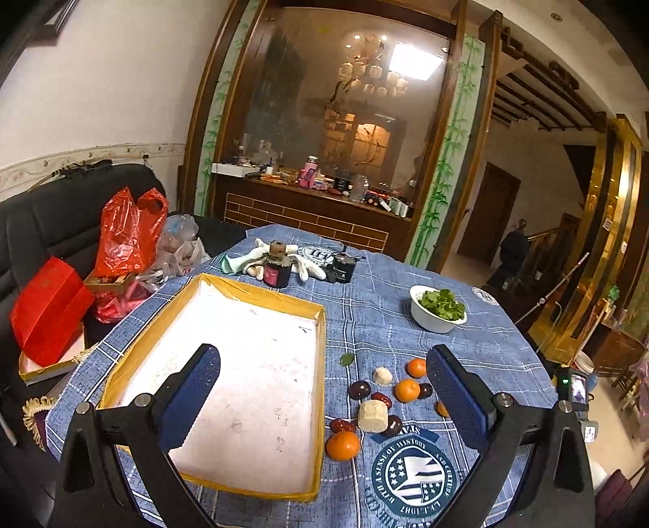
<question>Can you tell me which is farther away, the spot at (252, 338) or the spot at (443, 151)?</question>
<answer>The spot at (443, 151)</answer>
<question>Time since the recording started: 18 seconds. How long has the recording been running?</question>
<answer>The recording has been running for 18 seconds.</answer>
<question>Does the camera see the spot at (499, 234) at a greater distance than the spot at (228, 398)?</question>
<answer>Yes</answer>
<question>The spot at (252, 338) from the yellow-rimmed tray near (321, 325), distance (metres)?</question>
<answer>0.11 meters</answer>
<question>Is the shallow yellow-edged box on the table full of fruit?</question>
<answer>No, the box is empty.</answer>
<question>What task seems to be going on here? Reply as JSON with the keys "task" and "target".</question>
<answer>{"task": "sorting or placing small food items on a table", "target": "possibly the empty yellow-edged box"}</answer>
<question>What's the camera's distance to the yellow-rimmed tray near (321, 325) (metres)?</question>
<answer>0.39 meters</answer>
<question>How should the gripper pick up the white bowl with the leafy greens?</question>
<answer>Grip it gently by the rim and keep it level so the greens don't spill.</answer>
